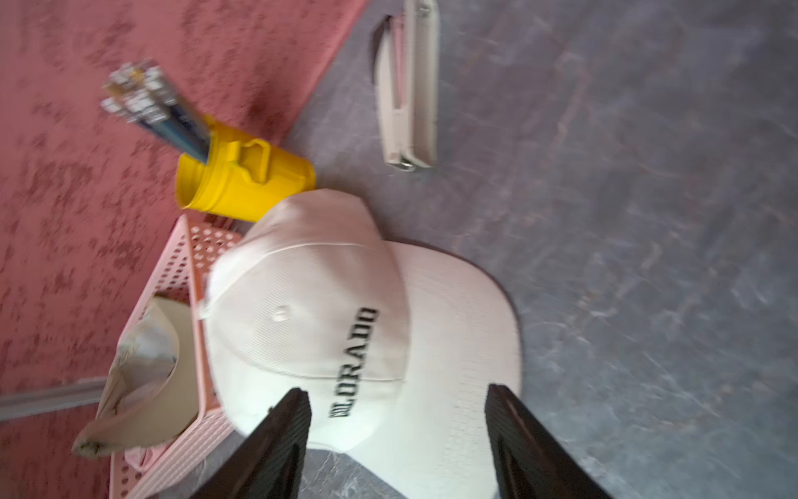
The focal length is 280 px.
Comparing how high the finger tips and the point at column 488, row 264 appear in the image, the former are lower.
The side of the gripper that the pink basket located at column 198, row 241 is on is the left.
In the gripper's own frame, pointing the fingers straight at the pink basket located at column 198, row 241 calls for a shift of 263 mm left and 76 mm down.
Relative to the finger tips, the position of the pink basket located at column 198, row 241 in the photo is higher.
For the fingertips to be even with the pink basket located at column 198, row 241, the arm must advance 269 mm.
